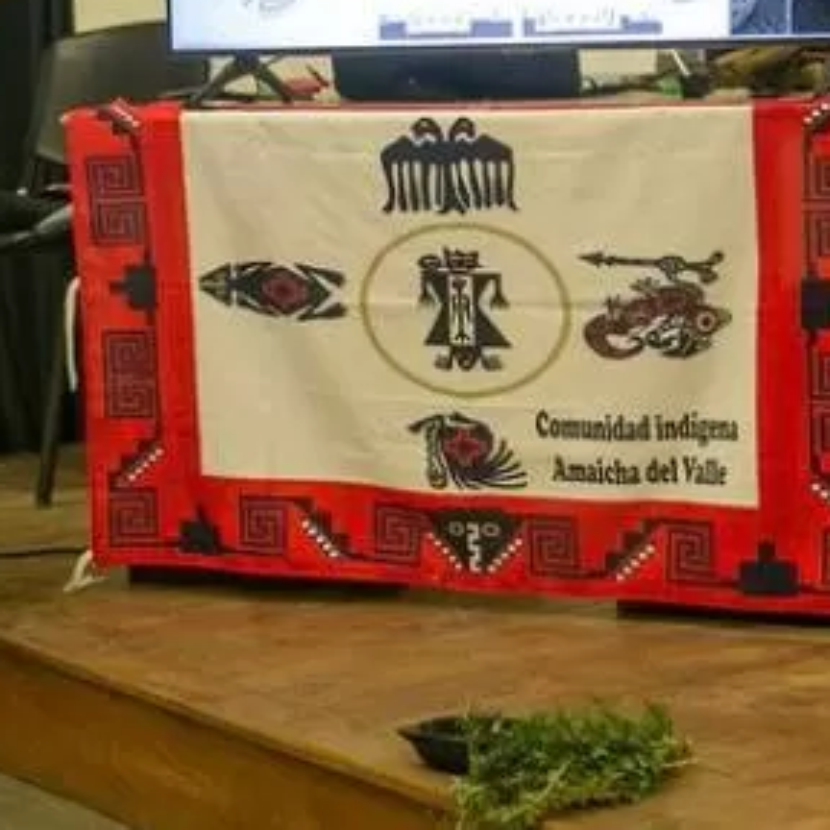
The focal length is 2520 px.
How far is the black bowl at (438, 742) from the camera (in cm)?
237.9
